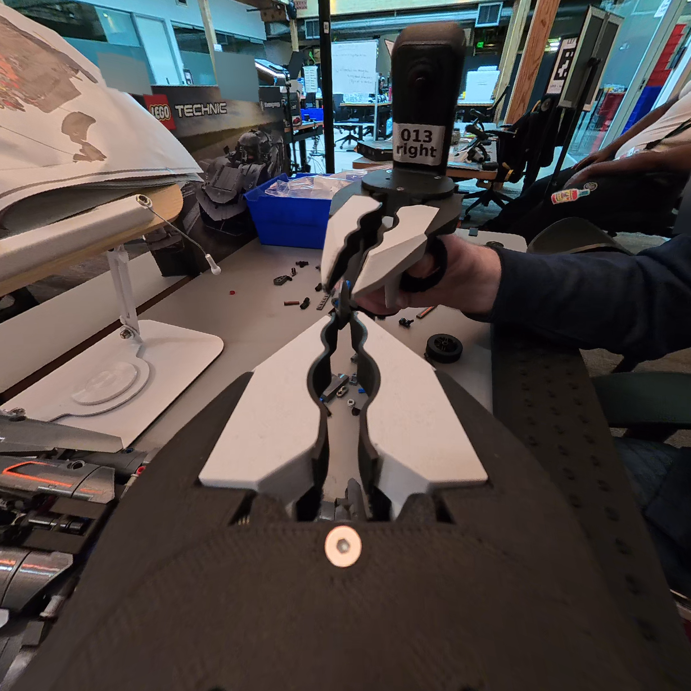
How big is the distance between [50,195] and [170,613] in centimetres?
30.8

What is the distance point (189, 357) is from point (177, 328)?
0.072m

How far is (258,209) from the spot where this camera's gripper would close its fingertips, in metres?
0.523

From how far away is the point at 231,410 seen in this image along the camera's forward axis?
0.080 m

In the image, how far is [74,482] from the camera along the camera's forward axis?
0.176m

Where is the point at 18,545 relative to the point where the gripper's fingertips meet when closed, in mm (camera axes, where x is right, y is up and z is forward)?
(-174, -121, 2)

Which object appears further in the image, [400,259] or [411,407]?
[400,259]

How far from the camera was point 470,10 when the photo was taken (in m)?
4.998

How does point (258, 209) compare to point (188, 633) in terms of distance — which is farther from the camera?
point (258, 209)

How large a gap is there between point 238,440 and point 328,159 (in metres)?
1.723

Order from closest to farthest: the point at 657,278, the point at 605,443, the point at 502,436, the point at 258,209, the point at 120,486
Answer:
1. the point at 502,436
2. the point at 120,486
3. the point at 605,443
4. the point at 657,278
5. the point at 258,209

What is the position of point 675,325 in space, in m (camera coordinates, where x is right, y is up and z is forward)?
(0.359, 0.022, 0.315)

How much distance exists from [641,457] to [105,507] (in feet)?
1.783

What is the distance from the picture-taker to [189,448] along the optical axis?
0.070 m

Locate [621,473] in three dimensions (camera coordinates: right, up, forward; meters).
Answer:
(0.221, -0.102, 0.232)

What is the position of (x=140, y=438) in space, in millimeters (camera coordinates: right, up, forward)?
(-200, -91, 283)

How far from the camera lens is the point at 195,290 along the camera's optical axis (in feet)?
1.616

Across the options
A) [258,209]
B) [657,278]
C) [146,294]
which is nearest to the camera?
[657,278]

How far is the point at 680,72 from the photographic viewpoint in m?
2.642

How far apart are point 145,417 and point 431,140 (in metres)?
0.362

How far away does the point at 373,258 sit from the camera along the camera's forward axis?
15.8 cm

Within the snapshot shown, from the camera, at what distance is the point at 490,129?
8.358 feet

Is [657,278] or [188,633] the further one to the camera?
[657,278]

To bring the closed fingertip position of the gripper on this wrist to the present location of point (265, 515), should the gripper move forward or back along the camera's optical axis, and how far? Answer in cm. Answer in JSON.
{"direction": "back", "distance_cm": 9.5}

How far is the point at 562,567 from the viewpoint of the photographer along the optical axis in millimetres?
50

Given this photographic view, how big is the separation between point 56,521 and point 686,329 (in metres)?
0.566

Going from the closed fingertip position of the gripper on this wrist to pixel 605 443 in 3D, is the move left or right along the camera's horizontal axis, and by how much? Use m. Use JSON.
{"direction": "right", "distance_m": 0.226}
